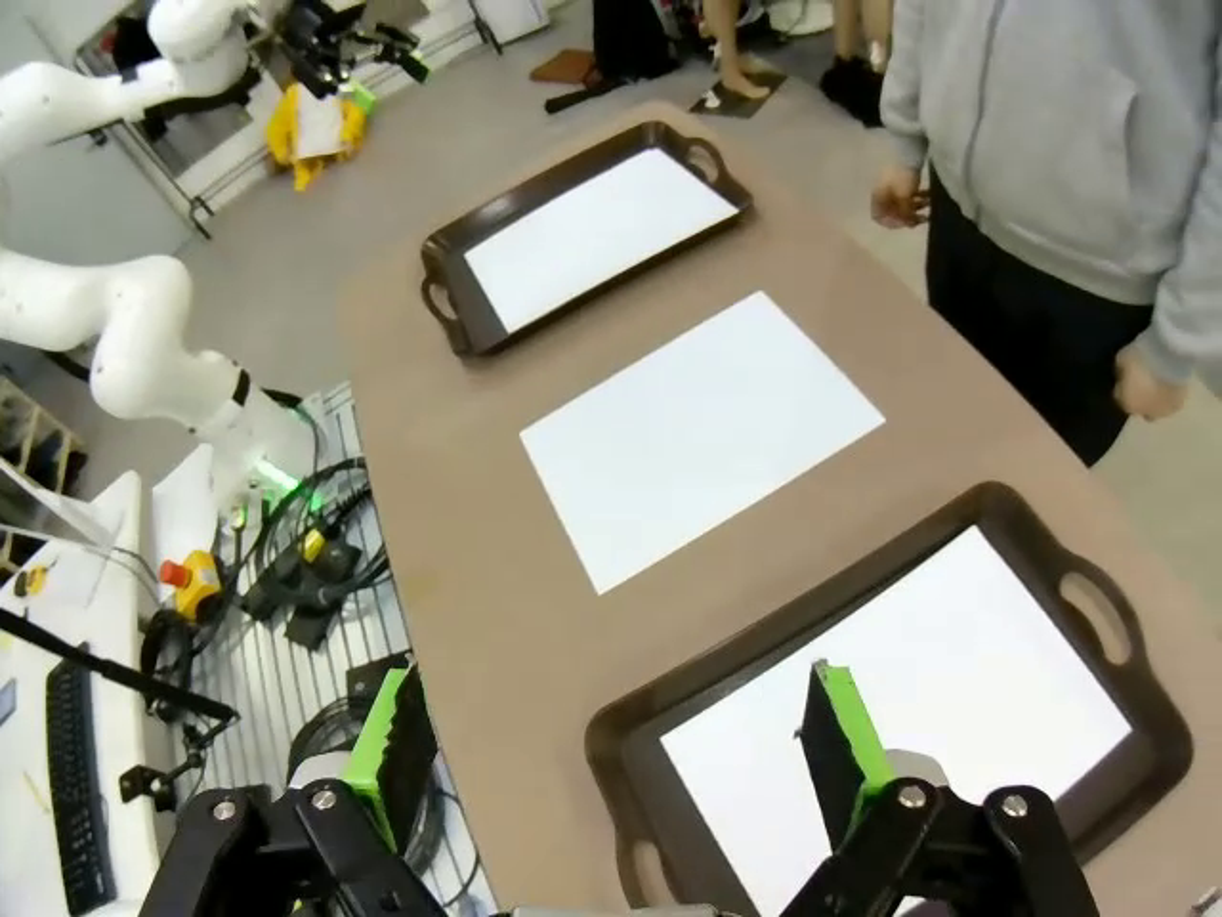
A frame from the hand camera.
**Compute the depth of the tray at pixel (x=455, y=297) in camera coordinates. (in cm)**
About 85.6 cm from the camera.

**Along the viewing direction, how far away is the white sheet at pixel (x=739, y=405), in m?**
Looks like 0.638 m.

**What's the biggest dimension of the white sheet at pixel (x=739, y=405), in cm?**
29.7 cm, roughly.

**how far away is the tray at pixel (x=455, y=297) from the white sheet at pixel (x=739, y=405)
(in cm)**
My estimate is 42.2 cm.

